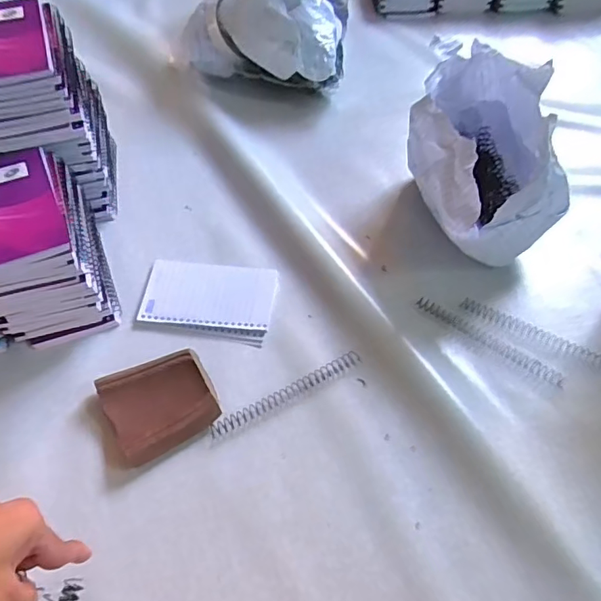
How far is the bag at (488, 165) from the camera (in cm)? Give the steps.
Edges: (489, 45), (489, 266)
True size ~ 22.8 cm
Apparent size = 266 - 45 = 221 px
Focal length ~ 500 px
Depth = focal length * true size / apparent size = 500 * 22.8 / 221 = 51.6 cm
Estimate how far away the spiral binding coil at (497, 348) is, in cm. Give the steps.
Edges: (416, 302), (562, 385)
True size ~ 16.2 cm
Apparent size = sqrt((562 - 416)**2 + (385 - 302)**2) = 168 px
Depth = focal length * true size / apparent size = 500 * 16.2 / 168 = 48.2 cm
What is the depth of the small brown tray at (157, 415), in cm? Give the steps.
Edges: (109, 426), (213, 386)
True size ~ 9.7 cm
Apparent size = sqrt((213 - 109)**2 + (426 - 386)**2) = 111 px
Depth = focal length * true size / apparent size = 500 * 9.7 / 111 = 43.7 cm
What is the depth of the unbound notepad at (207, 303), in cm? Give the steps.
Edges: (146, 283), (274, 309)
True size ~ 13.2 cm
Apparent size = sqrt((274 - 146)**2 + (309 - 283)**2) = 131 px
Depth = focal length * true size / apparent size = 500 * 13.2 / 131 = 50.4 cm
